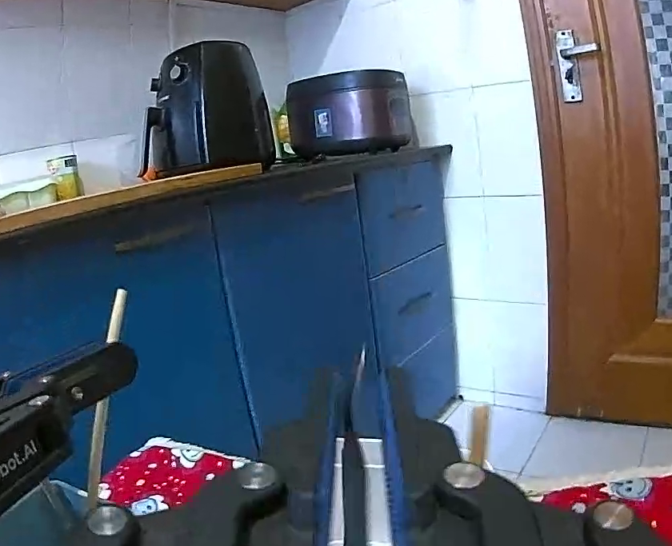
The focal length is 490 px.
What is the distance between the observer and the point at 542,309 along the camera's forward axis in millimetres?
1260

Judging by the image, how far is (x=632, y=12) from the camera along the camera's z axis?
869 mm

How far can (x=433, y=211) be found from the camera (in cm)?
128.8

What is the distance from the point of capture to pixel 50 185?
2.897ft

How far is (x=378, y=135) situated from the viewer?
3.716 feet

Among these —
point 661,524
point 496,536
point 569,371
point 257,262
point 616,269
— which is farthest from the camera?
point 569,371

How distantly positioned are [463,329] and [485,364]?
0.13m

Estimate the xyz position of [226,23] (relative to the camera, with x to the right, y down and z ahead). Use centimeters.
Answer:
(-33.5, -74.7, 131.6)

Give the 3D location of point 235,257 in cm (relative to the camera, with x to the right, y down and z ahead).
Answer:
(-16.3, -2.4, 78.6)

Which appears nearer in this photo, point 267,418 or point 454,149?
point 267,418

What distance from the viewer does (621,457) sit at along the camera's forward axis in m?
1.04

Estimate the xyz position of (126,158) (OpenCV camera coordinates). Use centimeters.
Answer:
(-51.9, -27.9, 111.3)

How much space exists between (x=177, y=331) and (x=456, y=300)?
0.93 meters

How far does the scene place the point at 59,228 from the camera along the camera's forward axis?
0.55 m

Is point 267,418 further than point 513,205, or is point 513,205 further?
point 513,205

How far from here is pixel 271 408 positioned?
2.854 feet

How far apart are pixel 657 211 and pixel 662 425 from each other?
590mm

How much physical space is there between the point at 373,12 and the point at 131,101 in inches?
29.22

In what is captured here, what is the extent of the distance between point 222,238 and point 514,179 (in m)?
0.81

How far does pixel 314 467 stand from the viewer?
0.266ft

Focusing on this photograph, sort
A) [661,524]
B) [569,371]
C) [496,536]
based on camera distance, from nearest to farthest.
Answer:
[496,536] < [661,524] < [569,371]

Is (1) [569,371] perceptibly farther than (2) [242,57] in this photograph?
Yes

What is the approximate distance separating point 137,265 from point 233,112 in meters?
0.45
